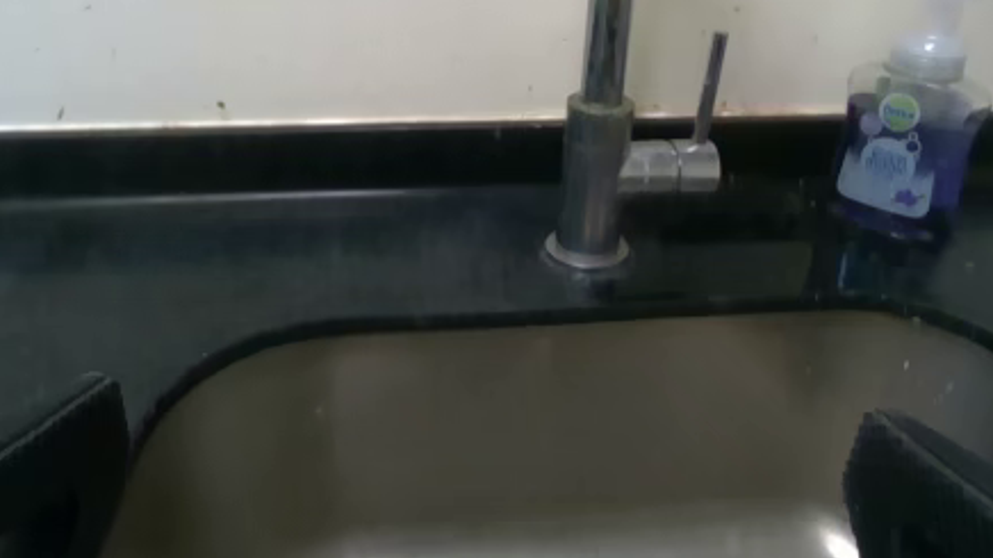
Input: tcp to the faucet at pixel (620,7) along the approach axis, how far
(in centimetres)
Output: The faucet at pixel (620,7) is 30.6 cm ahead.
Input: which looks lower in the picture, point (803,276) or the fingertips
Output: The fingertips are lower in the picture.
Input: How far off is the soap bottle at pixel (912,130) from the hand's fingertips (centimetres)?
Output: The gap is 44.3 cm.
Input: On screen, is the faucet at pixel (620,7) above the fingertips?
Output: Yes.
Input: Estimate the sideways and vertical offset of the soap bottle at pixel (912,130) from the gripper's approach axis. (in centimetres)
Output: Move 25.3 cm to the right and 11.9 cm down.
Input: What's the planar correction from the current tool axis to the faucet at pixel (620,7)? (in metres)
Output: The alignment correction needed for the faucet at pixel (620,7) in the tool frame is 0.063 m to the right and 0.033 m down.
